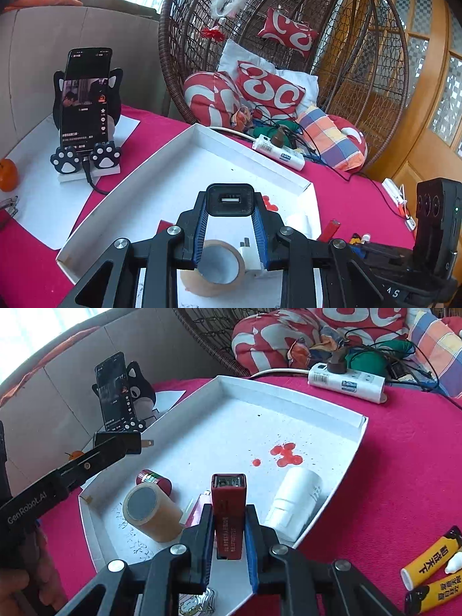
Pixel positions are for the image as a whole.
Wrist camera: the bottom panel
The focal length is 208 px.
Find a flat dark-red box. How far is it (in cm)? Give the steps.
Position in the image: (229, 511)
Edge pixels: (213, 516), (244, 516)
Size in pixels = 244 - 213 = 31 px
Actual size: about 1.7 cm
Depth = focal length * actual size / size in pixels = 208 * 1.7 / 31 = 11.4 cm
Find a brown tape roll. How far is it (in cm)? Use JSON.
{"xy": [150, 511], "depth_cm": 18.1}
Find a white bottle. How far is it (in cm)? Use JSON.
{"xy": [295, 501], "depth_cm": 16.0}
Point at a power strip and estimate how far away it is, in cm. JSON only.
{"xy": [347, 381], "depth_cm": 25.8}
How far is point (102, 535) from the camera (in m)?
0.223
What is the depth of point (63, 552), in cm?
23.0
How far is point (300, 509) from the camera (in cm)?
15.6
